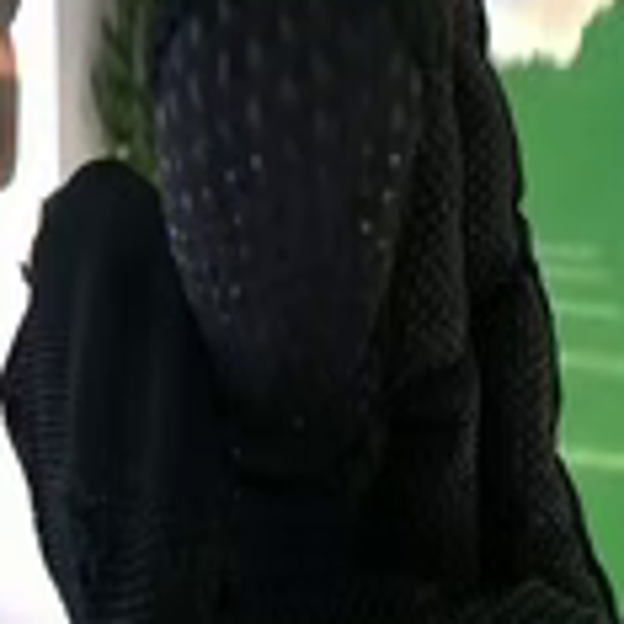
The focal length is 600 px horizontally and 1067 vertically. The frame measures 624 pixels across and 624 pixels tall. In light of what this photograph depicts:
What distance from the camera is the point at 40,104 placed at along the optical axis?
2.693 metres

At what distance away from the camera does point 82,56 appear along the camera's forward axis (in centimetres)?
276.4

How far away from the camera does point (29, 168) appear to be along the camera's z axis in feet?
8.962

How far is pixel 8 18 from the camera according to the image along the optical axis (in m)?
1.972

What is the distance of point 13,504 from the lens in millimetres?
2882

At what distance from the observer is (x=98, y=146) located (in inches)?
113.62
